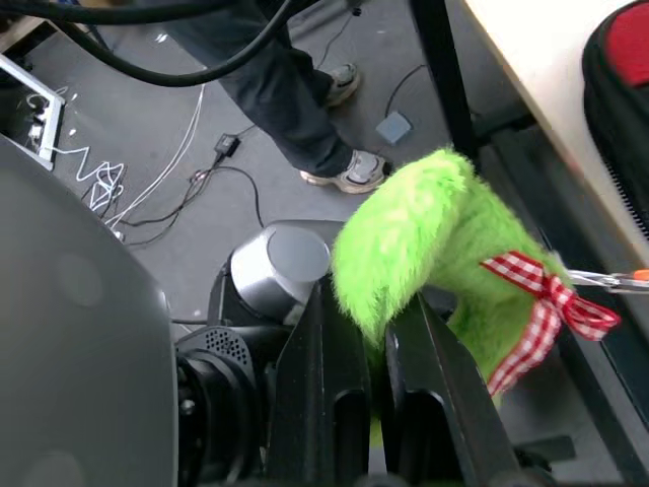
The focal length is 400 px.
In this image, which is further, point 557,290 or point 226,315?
point 226,315

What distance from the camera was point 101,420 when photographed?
0.339ft

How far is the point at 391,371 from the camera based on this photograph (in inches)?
2.57

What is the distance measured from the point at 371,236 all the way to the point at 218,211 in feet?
4.23

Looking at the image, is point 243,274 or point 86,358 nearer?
point 86,358

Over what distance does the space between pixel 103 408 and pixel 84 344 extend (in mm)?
18

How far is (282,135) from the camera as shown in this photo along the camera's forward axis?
921 millimetres

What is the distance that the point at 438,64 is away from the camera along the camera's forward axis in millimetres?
742

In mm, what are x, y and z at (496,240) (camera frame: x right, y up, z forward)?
(41, 0, 93)

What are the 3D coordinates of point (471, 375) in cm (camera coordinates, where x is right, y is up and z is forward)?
(2.5, -2.2, 6.5)

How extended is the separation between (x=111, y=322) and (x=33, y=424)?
1.32 inches

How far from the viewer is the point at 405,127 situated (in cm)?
111.5

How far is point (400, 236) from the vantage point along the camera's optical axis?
7.0 cm

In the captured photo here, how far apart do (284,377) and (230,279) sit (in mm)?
277

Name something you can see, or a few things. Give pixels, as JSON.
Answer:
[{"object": "green ring", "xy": [435, 244]}]

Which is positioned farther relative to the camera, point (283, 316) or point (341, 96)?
point (341, 96)

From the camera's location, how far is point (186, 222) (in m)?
1.36

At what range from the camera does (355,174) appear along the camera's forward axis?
105.8 centimetres
